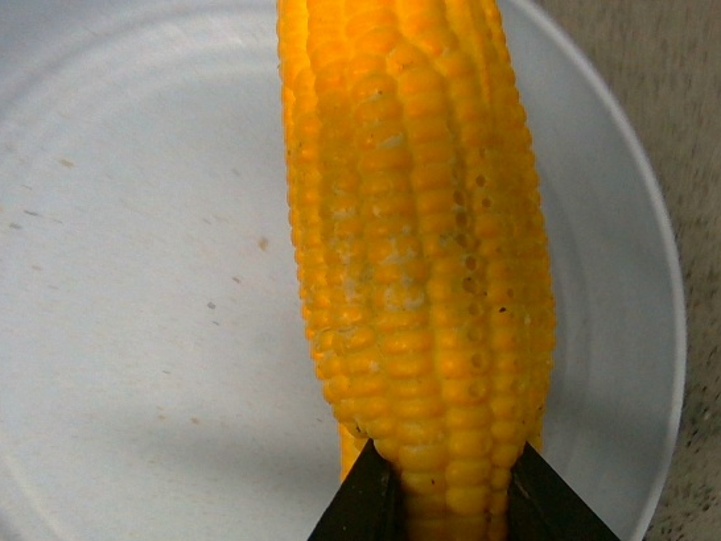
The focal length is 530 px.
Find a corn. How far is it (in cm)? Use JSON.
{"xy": [415, 191], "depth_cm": 8.1}
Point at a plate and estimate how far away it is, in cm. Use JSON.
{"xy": [151, 449], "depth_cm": 14.8}
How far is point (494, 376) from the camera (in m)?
0.083
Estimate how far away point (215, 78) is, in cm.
14.9
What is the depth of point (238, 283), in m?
0.150
